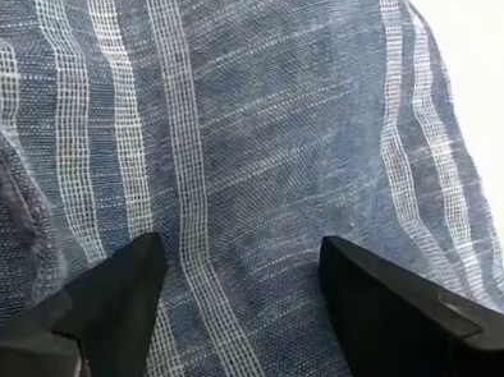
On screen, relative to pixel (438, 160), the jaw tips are lower.
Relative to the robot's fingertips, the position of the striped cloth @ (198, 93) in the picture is higher.
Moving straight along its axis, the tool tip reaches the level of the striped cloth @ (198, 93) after 14 millimetres.
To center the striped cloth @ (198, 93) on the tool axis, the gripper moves 10 millimetres left and 41 millimetres up.
